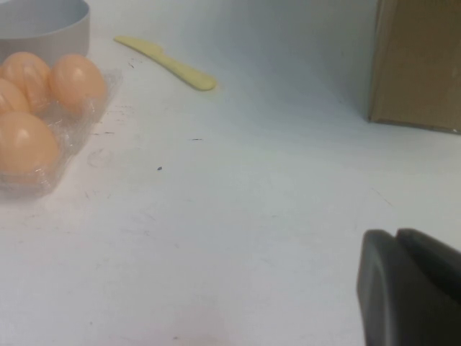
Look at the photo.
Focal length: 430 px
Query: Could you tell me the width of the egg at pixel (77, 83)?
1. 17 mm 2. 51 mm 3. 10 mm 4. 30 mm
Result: 2
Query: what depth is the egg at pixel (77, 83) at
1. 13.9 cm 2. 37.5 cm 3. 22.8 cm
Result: 2
